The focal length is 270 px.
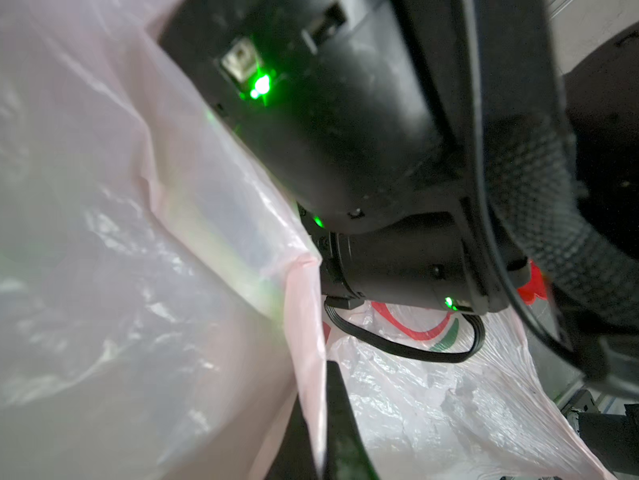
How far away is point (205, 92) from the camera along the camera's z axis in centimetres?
5.6

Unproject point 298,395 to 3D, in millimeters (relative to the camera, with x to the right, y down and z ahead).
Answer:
(-6, 42, 81)

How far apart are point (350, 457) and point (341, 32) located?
8.4 cm

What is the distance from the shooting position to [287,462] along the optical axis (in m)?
0.064

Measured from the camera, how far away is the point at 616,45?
0.076m

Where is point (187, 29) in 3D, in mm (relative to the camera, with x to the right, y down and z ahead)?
(-25, -37, 49)

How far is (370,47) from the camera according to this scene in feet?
0.164

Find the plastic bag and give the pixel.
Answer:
(105,249)

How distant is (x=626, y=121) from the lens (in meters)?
0.069

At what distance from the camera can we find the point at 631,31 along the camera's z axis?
0.074 meters

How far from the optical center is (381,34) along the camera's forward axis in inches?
1.93

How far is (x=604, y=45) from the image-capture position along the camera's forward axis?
0.079 metres
